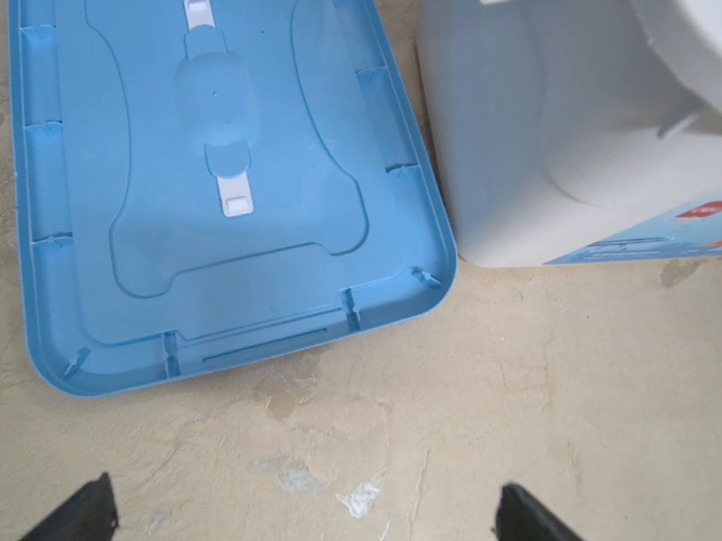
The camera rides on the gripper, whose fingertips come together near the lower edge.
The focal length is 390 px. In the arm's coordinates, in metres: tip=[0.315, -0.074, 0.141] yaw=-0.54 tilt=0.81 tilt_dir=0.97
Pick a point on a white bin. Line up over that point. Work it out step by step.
White bin: at (660, 105)
Where the gripper would land: (285, 466)
Gap right in the picture ≈ 0.094 m
Gap up in the picture ≈ 0.092 m
Picture right, in the arm's axes = (cos(yaw), sin(yaw)) = (cos(-0.54), sin(-0.54)) = (0.858, -0.514)
Picture up, in the arm's axes = (-sin(yaw), cos(yaw)) = (0.514, 0.858)
Move = gap right * picture right + gap up * picture up = 0.094 * (0.858, -0.514) + 0.092 * (0.514, 0.858) = (0.128, 0.031) m
Goal = tip + move = (0.315, -0.074) + (0.128, 0.031) = (0.443, -0.043) m
Distance to move = sqrt(0.128^2 + 0.031^2) = 0.132 m
Already lined up (within 0.02 m)? 0.132 >= 0.02, so no
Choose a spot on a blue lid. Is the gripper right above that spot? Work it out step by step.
Blue lid: at (234, 230)
Where the gripper would land: (285, 466)
Gap right in the picture ≈ -0.033 m
Gap up in the picture ≈ 0.126 m
Picture right, in the arm's axes = (cos(yaw), sin(yaw)) = (cos(-0.54), sin(-0.54)) = (0.858, -0.514)
Picture up, in the arm's axes = (-sin(yaw), cos(yaw)) = (0.514, 0.858)
Move = gap right * picture right + gap up * picture up = -0.033 * (0.858, -0.514) + 0.126 * (0.514, 0.858) = (0.036, 0.125) m
Goal = tip + move = (0.315, -0.074) + (0.036, 0.125) = (0.351, 0.051) m
Distance to move = sqrt(0.036^2 + 0.125^2) = 0.130 m
Lined up (within 0.02 m)? 0.130 >= 0.02, so no
